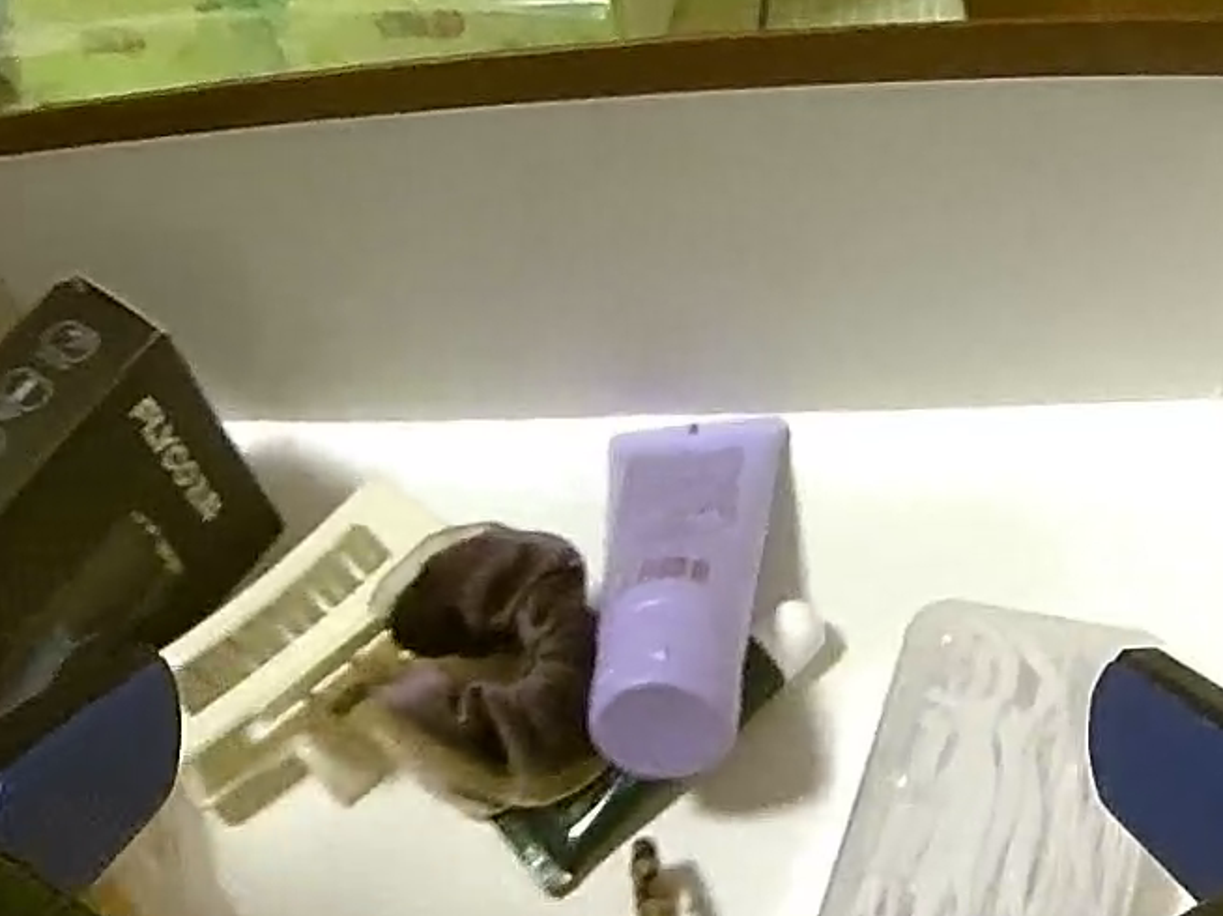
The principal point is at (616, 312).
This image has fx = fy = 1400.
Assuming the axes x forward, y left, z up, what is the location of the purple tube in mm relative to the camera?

(312, -12, -37)

